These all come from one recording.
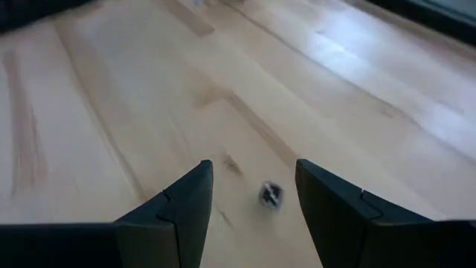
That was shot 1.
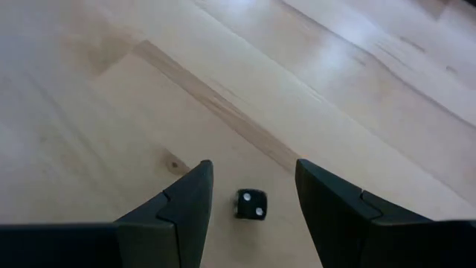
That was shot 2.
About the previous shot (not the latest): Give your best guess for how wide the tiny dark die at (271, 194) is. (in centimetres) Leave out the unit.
1.7
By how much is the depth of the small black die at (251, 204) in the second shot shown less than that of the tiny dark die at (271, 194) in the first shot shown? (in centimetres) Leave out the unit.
6.5
